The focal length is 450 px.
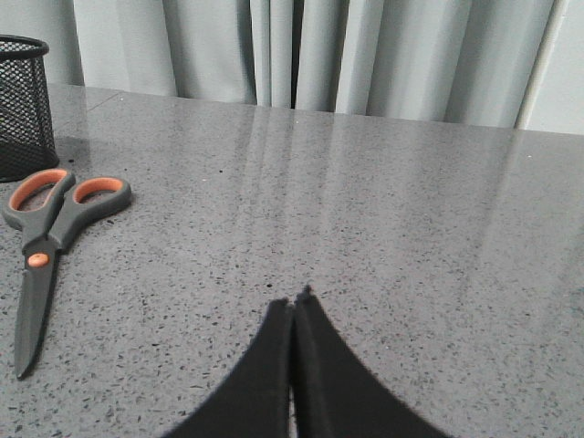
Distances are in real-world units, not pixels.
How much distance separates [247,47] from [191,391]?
0.56 m

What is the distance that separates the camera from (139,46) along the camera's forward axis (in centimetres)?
61.4

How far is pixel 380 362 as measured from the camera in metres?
0.21

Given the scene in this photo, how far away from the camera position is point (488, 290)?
0.28 m

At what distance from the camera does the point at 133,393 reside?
0.19m

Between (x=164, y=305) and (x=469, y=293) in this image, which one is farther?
(x=469, y=293)

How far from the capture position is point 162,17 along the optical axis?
61.3 cm

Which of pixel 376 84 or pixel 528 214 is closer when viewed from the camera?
pixel 528 214

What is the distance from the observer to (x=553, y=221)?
373mm

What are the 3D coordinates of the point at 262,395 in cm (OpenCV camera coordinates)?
(-0.5, 3.0, 7.1)

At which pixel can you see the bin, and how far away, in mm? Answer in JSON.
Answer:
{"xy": [23, 104], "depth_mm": 345}

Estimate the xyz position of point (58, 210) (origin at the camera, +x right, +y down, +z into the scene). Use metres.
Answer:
(-0.158, 0.000, 0.301)

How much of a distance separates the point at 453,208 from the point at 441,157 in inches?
5.33

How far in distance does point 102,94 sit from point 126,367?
504 millimetres

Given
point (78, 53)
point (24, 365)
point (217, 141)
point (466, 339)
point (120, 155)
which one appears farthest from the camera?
point (78, 53)

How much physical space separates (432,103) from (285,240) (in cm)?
43.8

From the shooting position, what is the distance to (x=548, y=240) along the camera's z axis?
342mm

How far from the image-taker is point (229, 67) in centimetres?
66.1
